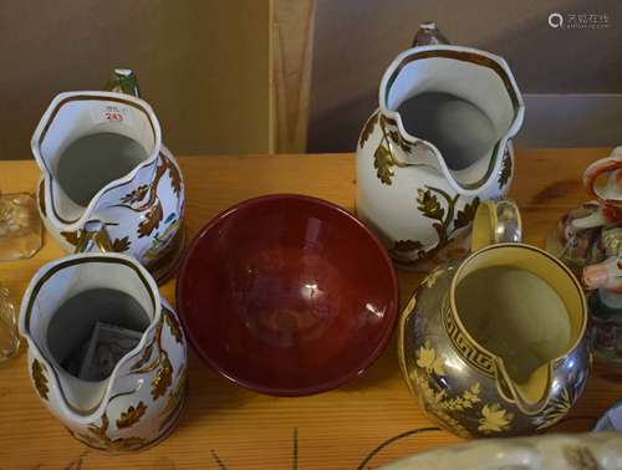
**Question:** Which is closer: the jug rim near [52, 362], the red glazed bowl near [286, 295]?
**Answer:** The jug rim.

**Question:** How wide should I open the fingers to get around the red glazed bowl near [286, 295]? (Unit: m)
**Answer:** Approximately 0.164m.

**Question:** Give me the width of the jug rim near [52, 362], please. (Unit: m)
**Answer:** Approximately 0.088m.

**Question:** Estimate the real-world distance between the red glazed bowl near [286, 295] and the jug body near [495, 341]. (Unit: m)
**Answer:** Approximately 0.178m.

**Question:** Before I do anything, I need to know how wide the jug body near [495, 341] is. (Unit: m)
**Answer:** Approximately 0.138m.

